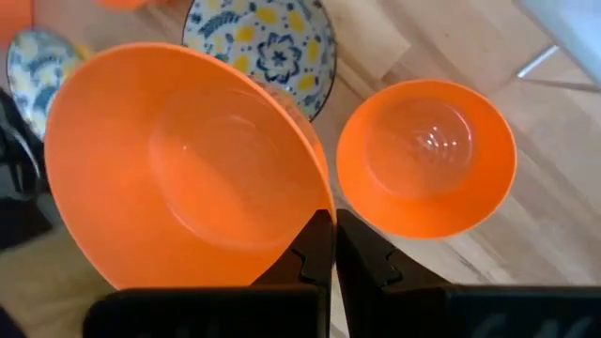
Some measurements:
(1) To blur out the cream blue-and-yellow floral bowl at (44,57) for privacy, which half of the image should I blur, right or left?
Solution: Left
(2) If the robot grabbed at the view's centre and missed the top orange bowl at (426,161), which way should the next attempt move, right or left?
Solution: Right
